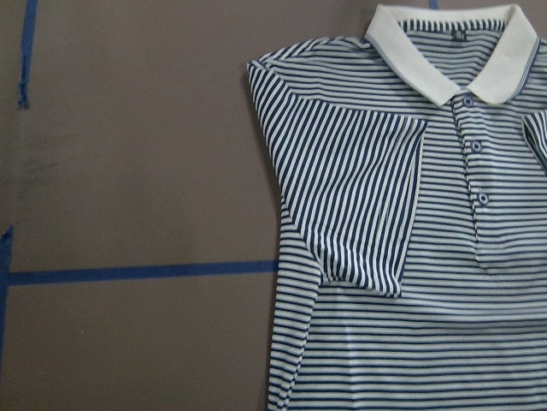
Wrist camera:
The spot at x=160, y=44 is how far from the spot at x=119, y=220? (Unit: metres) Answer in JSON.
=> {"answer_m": 0.168}
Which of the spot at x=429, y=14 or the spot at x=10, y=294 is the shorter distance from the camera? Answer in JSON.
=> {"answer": "spot at x=10, y=294"}
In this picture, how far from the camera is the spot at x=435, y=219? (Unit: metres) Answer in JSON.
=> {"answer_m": 0.347}
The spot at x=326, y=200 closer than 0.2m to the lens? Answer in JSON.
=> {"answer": false}
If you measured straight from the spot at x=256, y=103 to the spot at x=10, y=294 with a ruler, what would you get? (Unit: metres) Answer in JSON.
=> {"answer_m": 0.249}
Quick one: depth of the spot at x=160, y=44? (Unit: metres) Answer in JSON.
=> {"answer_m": 0.366}
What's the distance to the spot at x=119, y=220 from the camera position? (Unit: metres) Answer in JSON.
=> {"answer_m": 0.320}
